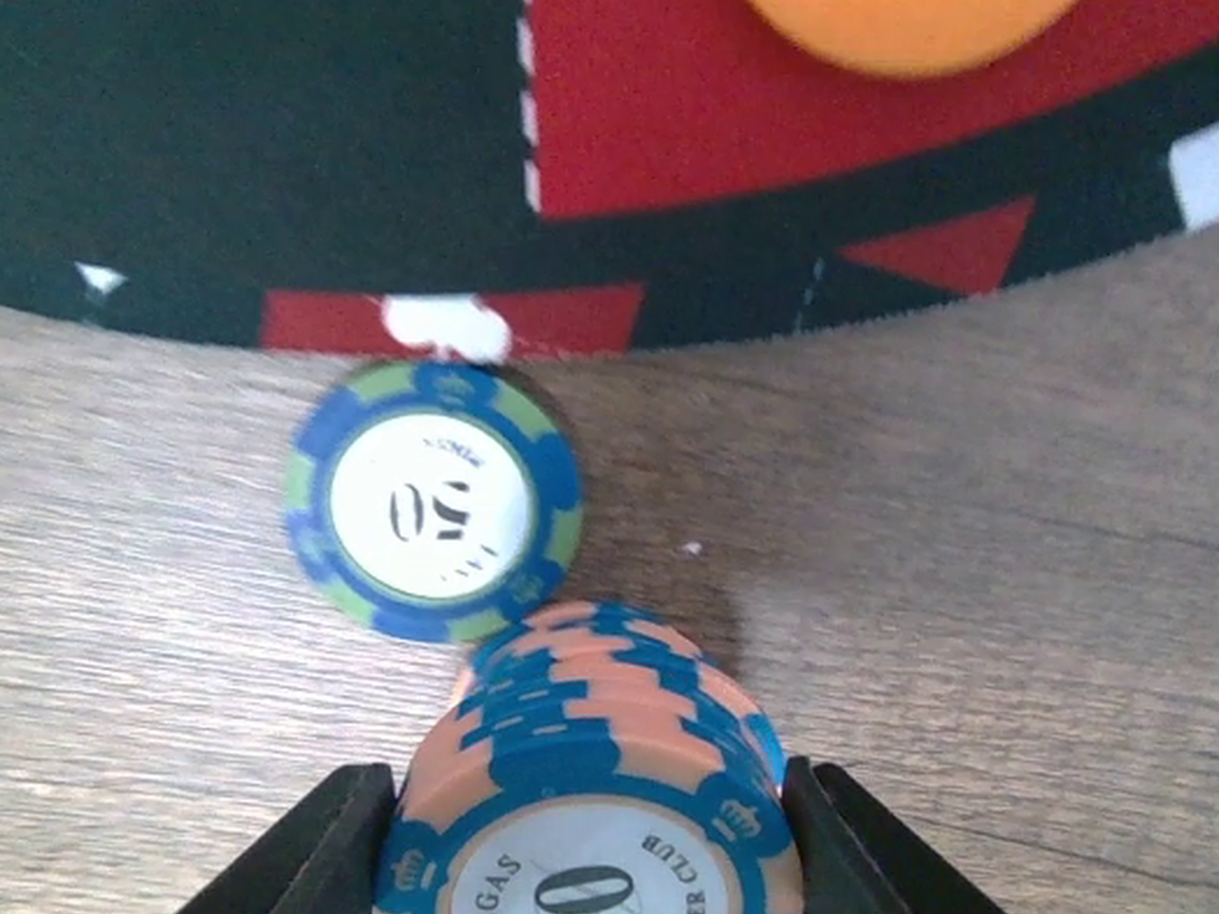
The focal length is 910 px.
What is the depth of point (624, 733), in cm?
8.0
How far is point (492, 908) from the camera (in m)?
0.082
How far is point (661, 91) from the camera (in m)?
0.104
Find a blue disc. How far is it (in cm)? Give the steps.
Location: (433, 484)
Endpoints: (287, 502), (582, 502)
Apparent size = 582 − 287 = 295 px
Actual size ≈ 3.9 cm
Depth = focal length × actual size ÷ apparent size = 910 × 3.9 ÷ 295 = 12.0 cm
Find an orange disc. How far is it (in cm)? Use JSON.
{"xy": [885, 3], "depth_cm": 9.8}
